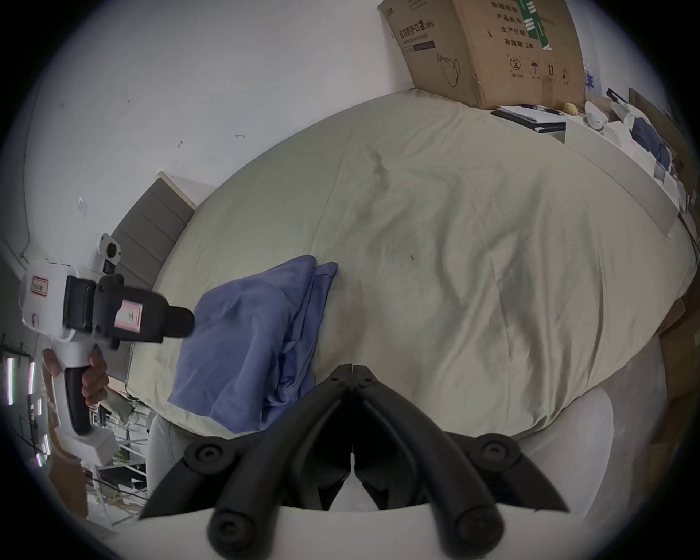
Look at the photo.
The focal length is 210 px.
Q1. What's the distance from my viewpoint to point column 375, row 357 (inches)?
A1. Depth: 6.8 in.

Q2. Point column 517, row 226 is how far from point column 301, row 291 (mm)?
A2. My estimate is 256 mm.

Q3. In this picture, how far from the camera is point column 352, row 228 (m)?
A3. Estimated at 0.272 m.

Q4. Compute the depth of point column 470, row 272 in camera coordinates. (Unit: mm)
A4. I'd say 175 mm.

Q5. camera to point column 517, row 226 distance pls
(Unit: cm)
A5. The depth is 17.3 cm.

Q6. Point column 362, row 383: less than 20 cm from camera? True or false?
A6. True

